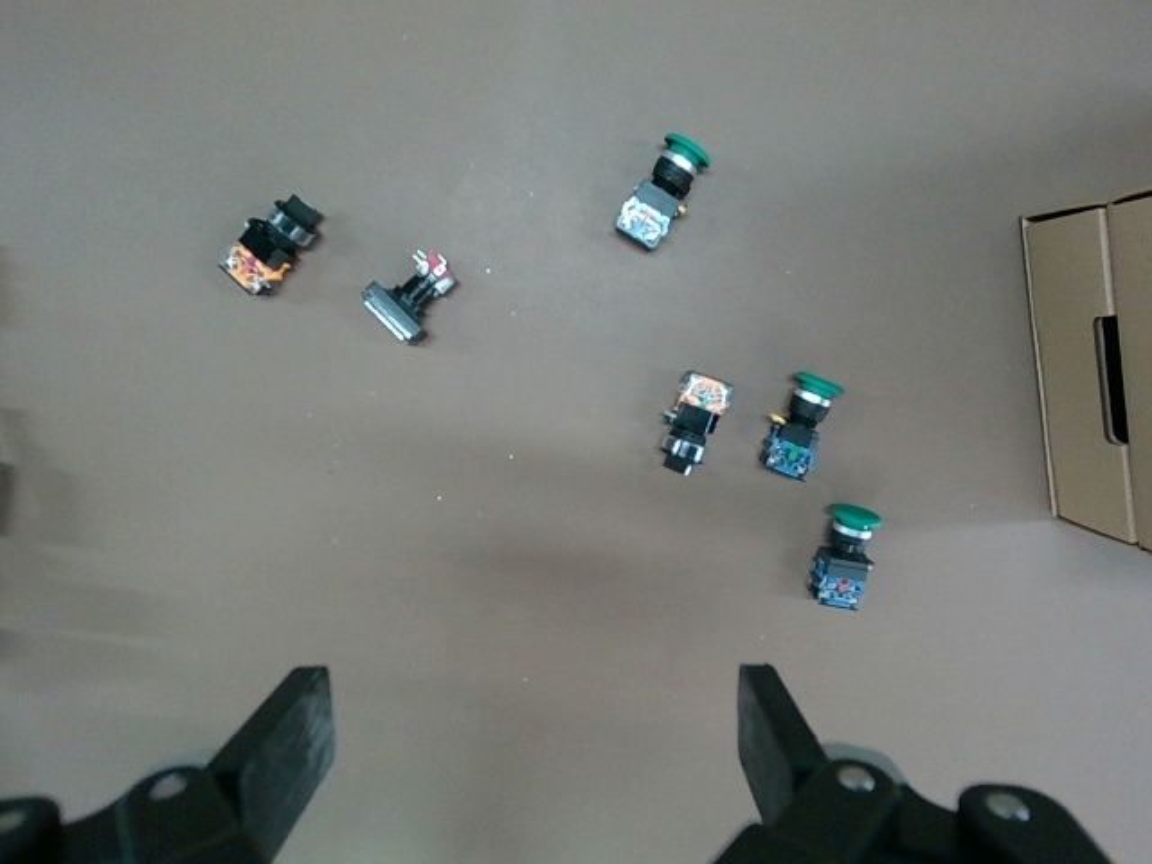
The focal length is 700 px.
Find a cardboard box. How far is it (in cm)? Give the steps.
Pixel: (1086, 252)
Edge pixels: (1087, 206), (1087, 528)
Apparent size = 528 - 206 = 322 px
True size ≈ 23.4 cm
Depth = focal length × true size / apparent size = 700 × 23.4 / 322 = 50.9 cm
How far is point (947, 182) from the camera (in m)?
0.523
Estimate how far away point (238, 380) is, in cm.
54.9
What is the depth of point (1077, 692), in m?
0.584
